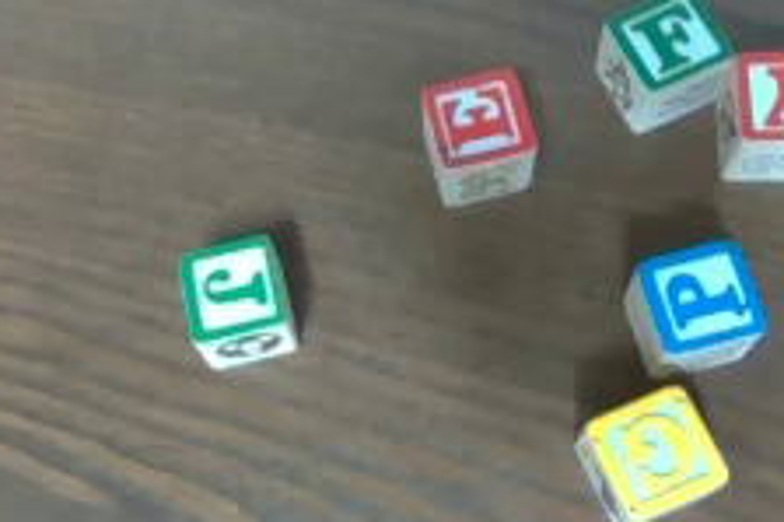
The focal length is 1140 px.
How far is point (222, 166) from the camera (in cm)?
40.2
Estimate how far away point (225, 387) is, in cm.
37.6
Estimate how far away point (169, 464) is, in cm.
37.1
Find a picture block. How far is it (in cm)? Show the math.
Pixel: (484, 145)
Edges: (466, 80), (495, 199)
Size in the image = √((495 - 466)² + (199 - 80)²) = 122 px
Physical size ≈ 4.0 cm
Distance = focal length · physical size / size in the image = 1140 · 4.0 / 122 = 37.4 cm
